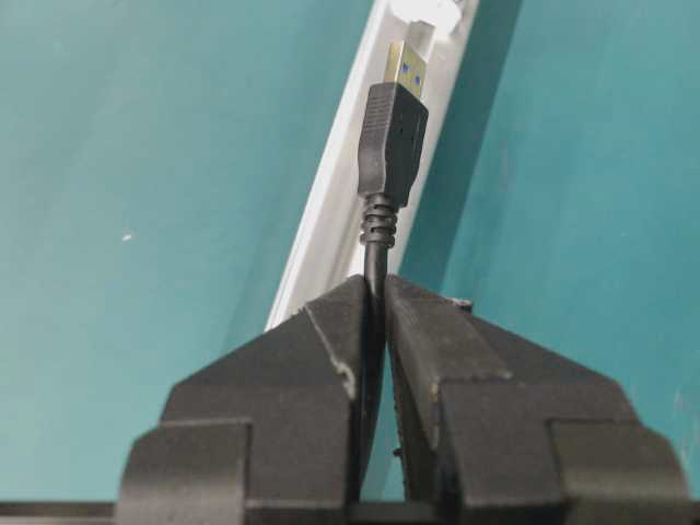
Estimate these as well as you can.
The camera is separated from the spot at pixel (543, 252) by 24.1 cm.
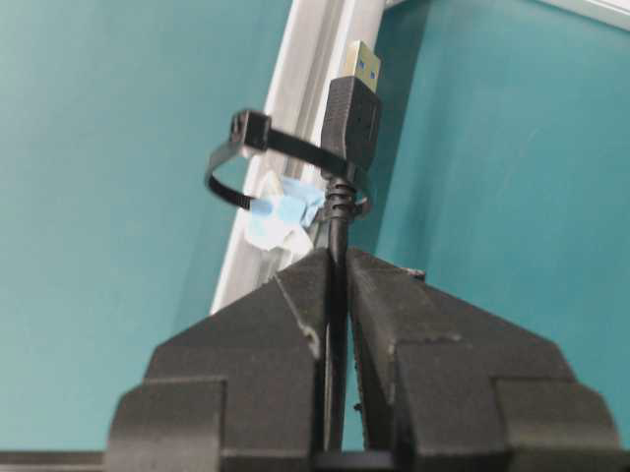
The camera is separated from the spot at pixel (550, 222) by 23.9 cm.
